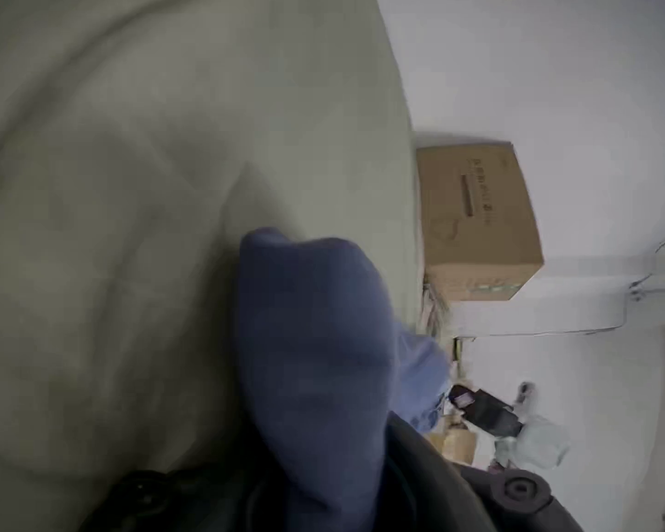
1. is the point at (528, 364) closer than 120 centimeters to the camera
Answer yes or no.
no
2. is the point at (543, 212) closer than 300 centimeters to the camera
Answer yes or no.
yes
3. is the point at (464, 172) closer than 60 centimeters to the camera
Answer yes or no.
no
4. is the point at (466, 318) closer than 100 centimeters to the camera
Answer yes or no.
no
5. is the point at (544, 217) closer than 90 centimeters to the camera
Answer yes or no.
no
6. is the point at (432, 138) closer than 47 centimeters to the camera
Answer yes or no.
no
